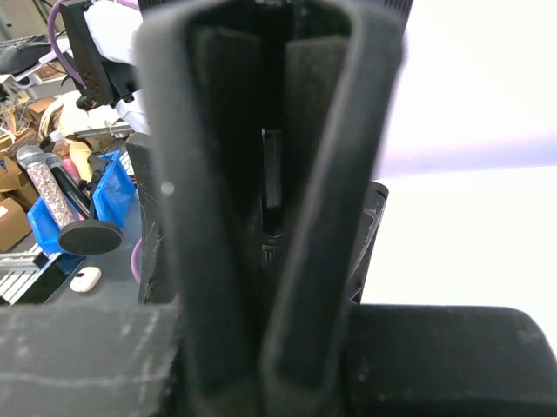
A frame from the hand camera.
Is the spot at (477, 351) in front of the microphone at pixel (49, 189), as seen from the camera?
Yes
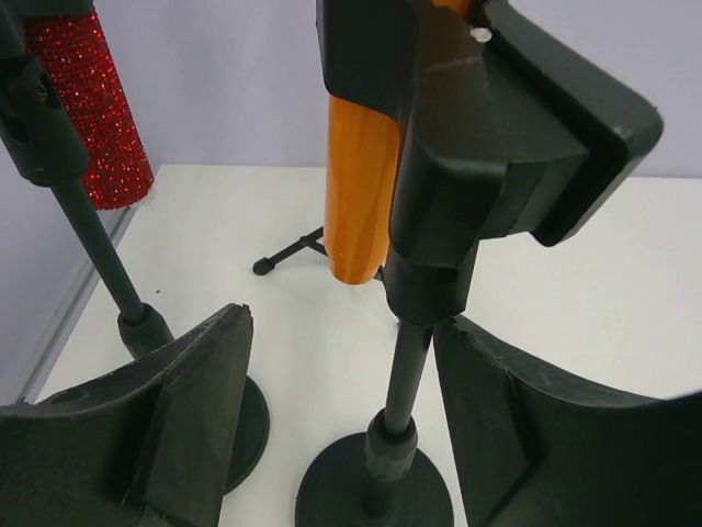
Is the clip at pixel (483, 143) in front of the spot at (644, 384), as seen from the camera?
Yes
